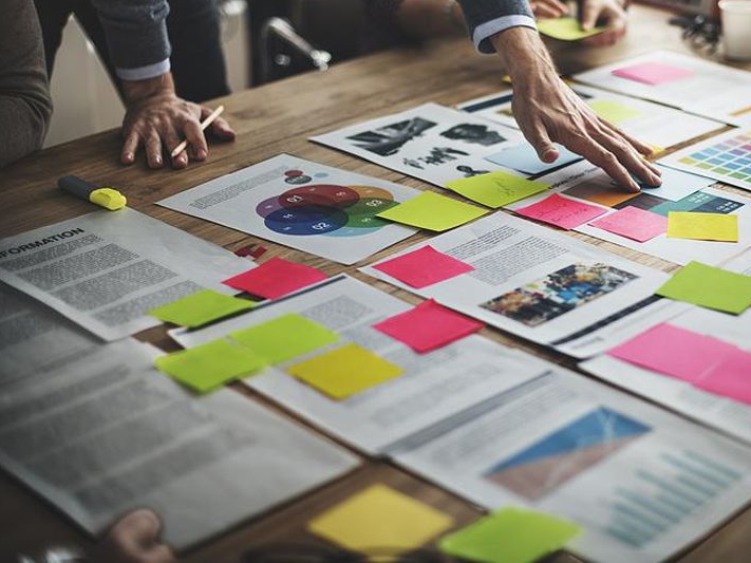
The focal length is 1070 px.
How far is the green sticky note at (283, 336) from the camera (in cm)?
113.1
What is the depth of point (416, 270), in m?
1.29
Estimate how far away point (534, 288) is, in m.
1.25
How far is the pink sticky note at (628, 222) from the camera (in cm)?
142.0
